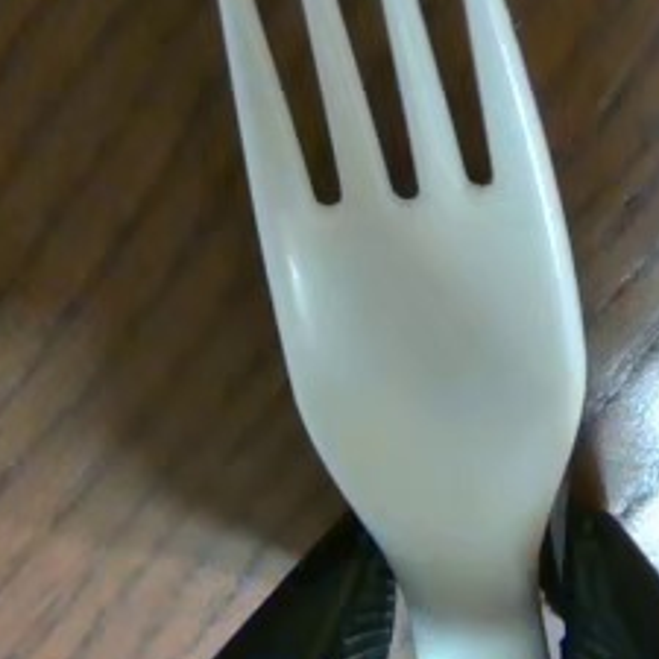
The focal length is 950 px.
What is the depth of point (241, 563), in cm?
9.7
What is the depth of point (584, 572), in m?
0.08
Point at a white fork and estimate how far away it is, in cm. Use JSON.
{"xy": [426, 285], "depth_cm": 8.0}
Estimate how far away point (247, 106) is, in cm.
7.8
